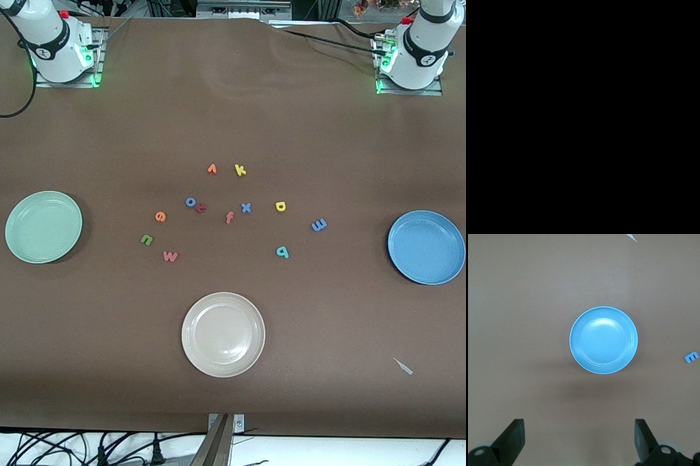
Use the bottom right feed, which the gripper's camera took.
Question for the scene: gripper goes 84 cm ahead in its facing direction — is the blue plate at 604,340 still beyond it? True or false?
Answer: False
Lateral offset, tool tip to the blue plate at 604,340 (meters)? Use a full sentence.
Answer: To line the gripper up with the blue plate at 604,340, it needs to move 0.046 m right.
